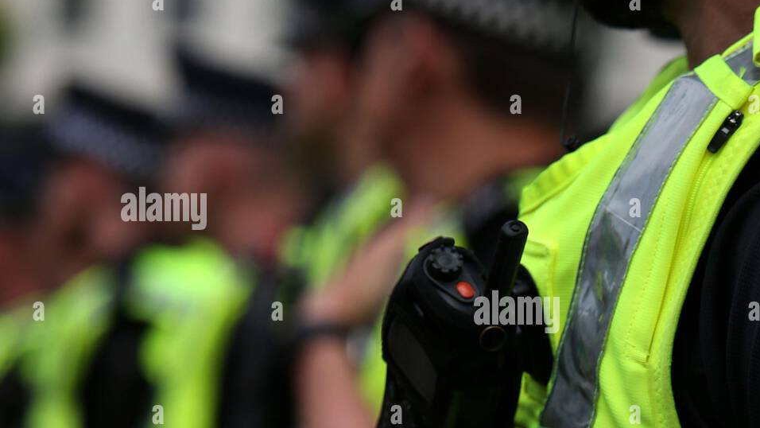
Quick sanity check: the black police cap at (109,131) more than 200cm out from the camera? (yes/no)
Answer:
Yes
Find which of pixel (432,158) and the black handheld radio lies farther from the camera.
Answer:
Pixel (432,158) lies farther out.
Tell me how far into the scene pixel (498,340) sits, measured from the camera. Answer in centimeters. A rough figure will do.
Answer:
I'd estimate 140cm.
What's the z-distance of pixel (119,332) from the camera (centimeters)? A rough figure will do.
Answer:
It's 387cm away.
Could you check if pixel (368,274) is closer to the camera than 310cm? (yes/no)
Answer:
Yes
